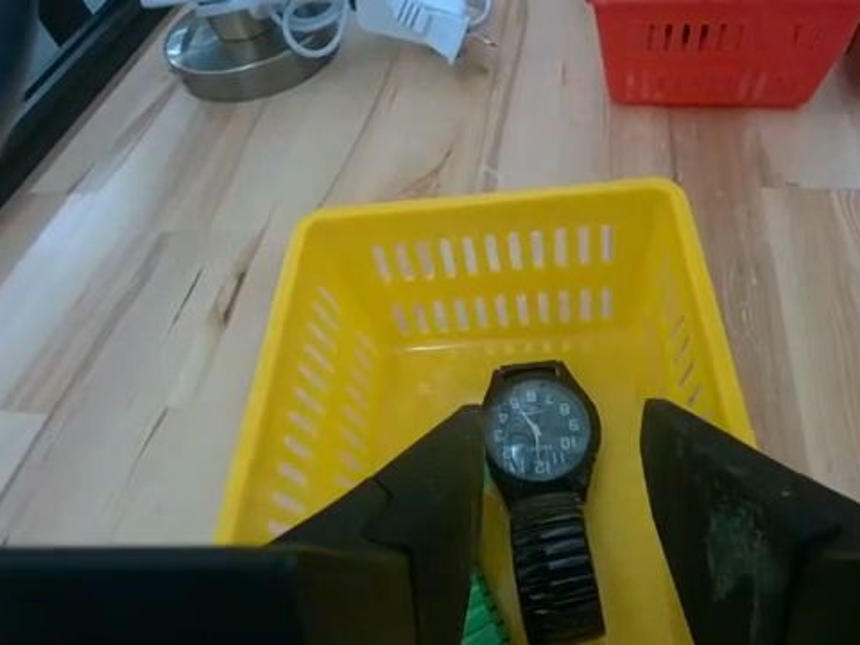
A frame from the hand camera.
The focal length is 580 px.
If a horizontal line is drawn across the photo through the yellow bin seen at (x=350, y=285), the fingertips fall below it.
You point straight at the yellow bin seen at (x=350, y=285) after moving 64 mm left and 5 mm up.
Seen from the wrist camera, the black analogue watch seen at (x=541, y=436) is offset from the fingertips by 3 mm left.
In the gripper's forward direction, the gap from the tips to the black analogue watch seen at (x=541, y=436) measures 49 mm.
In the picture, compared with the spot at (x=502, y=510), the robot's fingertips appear higher.
